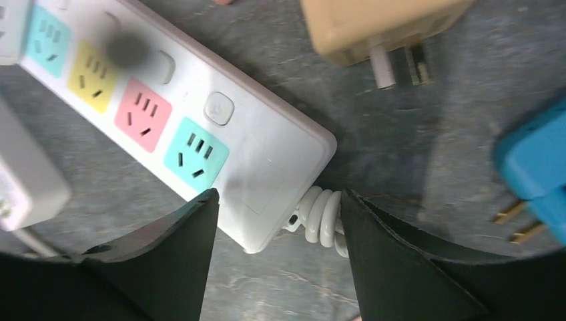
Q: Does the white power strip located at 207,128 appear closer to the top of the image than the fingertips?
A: Yes.
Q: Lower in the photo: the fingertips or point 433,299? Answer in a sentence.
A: Point 433,299 is lower in the photo.
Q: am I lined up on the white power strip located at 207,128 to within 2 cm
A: no
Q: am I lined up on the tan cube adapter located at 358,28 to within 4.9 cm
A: no
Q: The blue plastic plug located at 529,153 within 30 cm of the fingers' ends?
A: yes
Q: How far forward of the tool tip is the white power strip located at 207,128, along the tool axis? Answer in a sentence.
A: The white power strip located at 207,128 is 3.1 cm ahead.
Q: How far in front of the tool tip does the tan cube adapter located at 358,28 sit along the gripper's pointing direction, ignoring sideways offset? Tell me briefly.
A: Roughly 1.6 cm.
